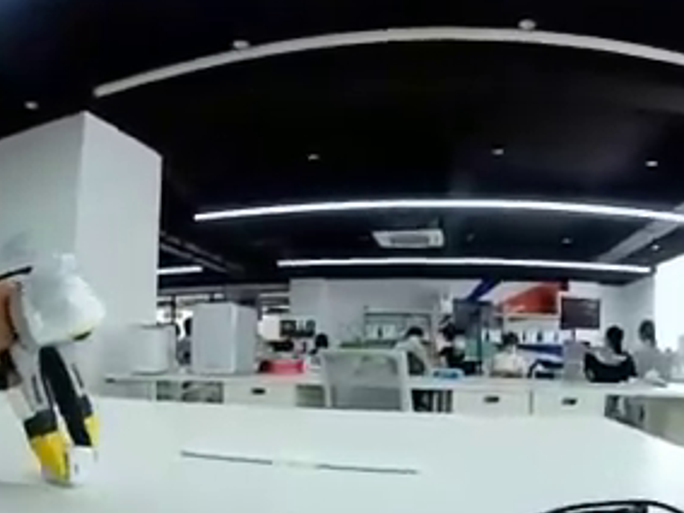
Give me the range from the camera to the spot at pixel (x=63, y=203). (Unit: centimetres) About 302 cm from the camera.
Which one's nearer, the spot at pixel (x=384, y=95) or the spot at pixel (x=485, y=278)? The closer one is the spot at pixel (x=384, y=95).
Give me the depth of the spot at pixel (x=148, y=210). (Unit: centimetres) Estimated at 383 cm.
